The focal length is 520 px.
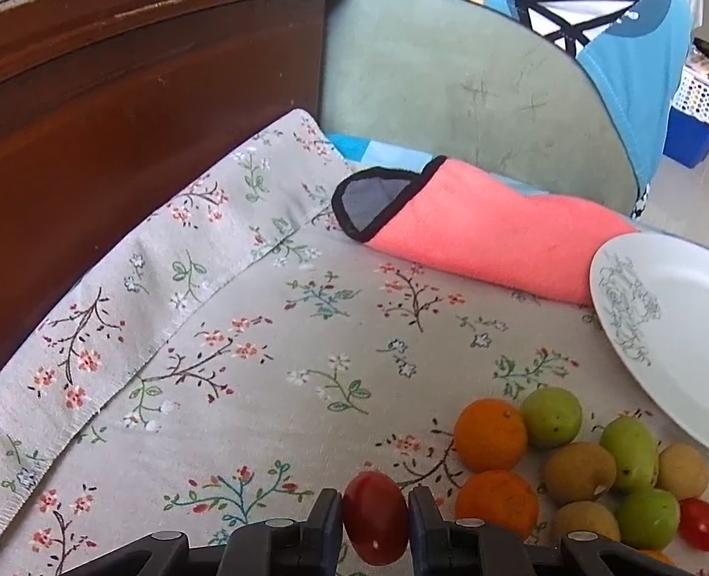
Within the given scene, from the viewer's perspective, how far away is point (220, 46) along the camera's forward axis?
0.999 ft

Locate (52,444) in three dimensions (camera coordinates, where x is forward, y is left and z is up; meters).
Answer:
(0.191, 0.133, -0.062)

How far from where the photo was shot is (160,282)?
0.883 ft

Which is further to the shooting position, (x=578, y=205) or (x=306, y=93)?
(x=306, y=93)

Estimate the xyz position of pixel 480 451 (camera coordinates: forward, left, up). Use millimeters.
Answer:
(195, -50, -64)

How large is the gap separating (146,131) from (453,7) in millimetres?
282

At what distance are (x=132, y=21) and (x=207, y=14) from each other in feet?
0.244

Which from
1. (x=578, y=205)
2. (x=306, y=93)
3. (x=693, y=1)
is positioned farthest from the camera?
(x=693, y=1)

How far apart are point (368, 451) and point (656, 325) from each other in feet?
0.653

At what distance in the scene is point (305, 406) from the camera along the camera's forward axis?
0.226 m

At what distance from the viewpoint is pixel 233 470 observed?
7.80 inches

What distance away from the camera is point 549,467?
190mm

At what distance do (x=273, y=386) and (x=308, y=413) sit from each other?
23 millimetres

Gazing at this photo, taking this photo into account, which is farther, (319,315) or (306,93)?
(306,93)

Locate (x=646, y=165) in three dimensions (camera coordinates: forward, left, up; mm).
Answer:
(410, -259, 122)

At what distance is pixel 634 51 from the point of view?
353mm

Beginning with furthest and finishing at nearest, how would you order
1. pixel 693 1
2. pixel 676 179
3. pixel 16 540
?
1. pixel 693 1
2. pixel 676 179
3. pixel 16 540

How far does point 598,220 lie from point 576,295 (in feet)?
0.276

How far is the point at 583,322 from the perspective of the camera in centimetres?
29.0

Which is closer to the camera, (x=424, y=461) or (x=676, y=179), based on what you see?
(x=424, y=461)

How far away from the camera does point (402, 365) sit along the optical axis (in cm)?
24.9

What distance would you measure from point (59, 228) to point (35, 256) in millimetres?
19

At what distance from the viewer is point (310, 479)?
0.197m
